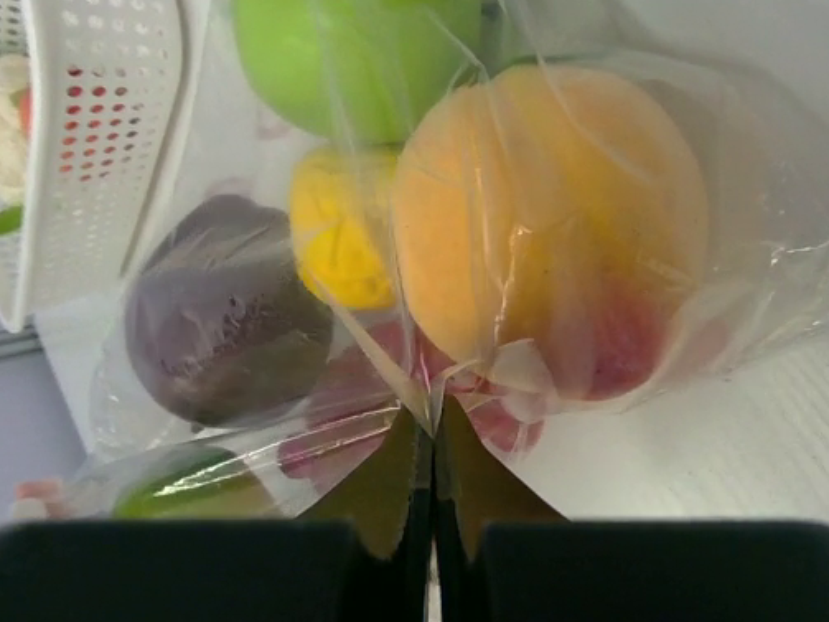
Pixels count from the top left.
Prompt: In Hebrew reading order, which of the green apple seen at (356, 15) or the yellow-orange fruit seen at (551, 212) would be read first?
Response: the yellow-orange fruit

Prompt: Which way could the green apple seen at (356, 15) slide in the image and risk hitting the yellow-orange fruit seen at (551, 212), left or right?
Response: right

